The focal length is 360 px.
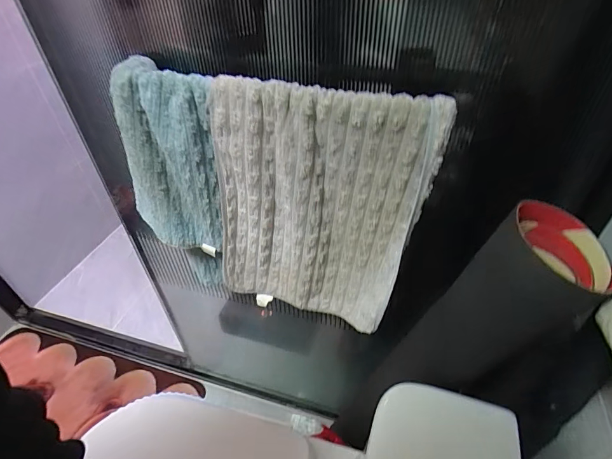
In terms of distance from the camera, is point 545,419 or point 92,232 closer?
point 545,419

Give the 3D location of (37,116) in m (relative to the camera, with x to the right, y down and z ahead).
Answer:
(-1.028, -0.434, 1.413)

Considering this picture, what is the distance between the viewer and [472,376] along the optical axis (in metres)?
0.519

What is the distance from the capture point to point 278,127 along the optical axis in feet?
1.519

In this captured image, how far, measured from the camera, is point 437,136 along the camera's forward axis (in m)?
0.402

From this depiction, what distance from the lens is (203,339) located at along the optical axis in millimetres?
1171

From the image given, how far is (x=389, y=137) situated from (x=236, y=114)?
0.645ft

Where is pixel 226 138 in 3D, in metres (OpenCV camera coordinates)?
(-0.107, -0.124, 0.493)

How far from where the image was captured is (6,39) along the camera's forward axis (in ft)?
4.115

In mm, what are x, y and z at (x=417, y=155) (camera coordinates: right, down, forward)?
(137, -91, 439)

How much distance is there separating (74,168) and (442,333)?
1.589 m

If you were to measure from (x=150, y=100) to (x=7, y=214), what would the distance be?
1.463m

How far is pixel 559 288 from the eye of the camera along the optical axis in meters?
0.383

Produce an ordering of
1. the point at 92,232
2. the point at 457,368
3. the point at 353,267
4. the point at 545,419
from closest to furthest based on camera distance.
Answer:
the point at 545,419, the point at 457,368, the point at 353,267, the point at 92,232

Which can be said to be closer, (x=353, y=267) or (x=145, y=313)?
(x=353, y=267)

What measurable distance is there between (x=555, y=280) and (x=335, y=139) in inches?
11.55

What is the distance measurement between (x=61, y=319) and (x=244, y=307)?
0.902m

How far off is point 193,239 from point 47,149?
48.17 inches

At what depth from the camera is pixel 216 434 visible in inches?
29.71

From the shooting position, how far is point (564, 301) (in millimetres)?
389

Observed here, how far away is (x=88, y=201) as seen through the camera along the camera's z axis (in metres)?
1.592

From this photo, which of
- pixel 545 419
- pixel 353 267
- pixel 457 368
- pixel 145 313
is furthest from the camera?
pixel 145 313

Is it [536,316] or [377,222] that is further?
[377,222]
